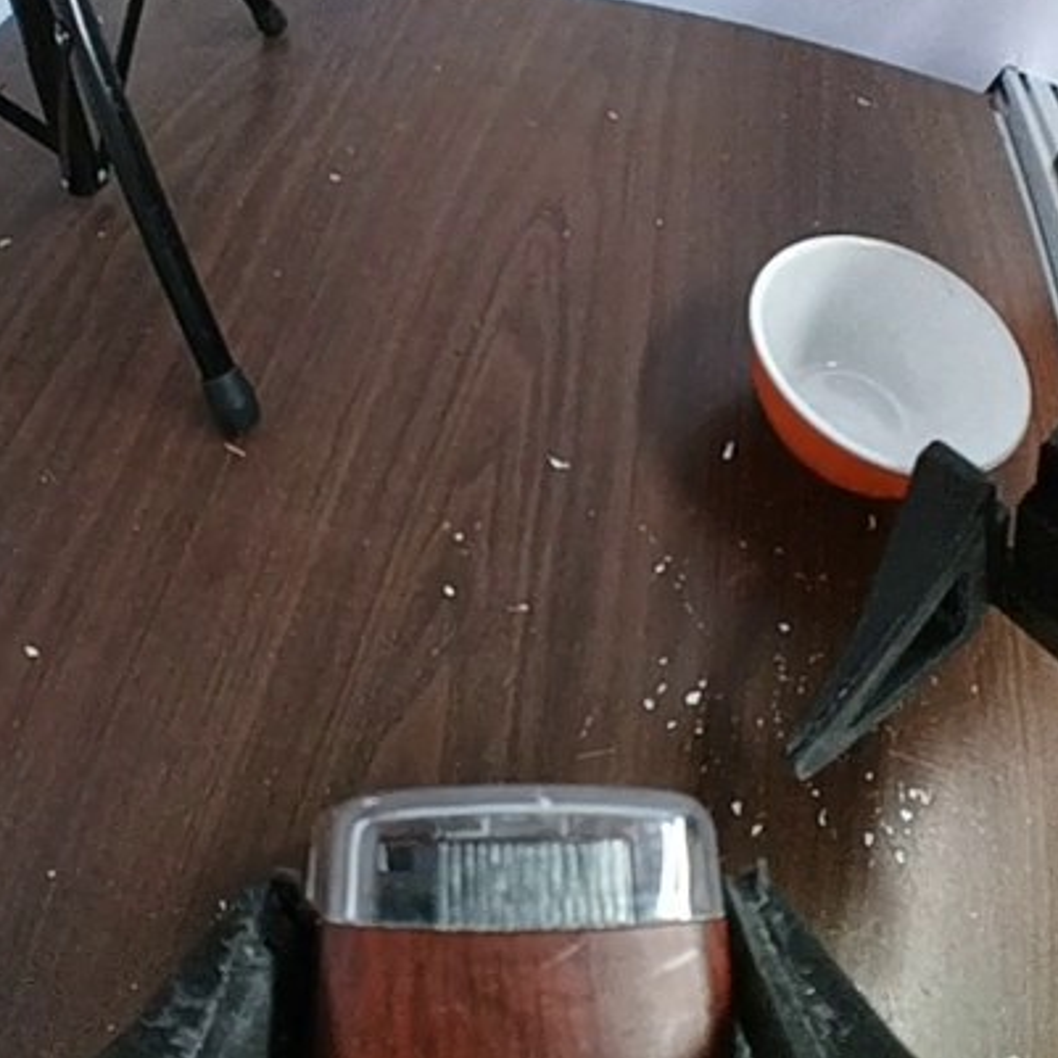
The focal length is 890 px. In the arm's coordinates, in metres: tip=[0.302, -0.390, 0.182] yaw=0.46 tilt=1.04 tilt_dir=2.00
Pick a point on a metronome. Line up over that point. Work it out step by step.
Metronome: at (515, 935)
Spot straight below the gripper: (511, 925)
Gap right in the picture ≈ -0.001 m
Gap up in the picture ≈ -0.004 m
Picture right, in the arm's axes = (cos(yaw), sin(yaw)) = (cos(0.46), sin(0.46)) = (0.896, 0.444)
Picture up, in the arm's axes = (-sin(yaw), cos(yaw)) = (-0.444, 0.896)
Move = gap right * picture right + gap up * picture up = -0.001 * (0.896, 0.444) + (-0.004) * (-0.444, 0.896) = (0.001, -0.004) m
New position = tip + move = (0.302, -0.390) + (0.001, -0.004) = (0.303, -0.394) m
Distance to move = sqrt(0.001^2 + (-0.004)^2) = 0.004 m
Lined up before the move (within 0.02 m)? 0.004 < 0.02, so yes
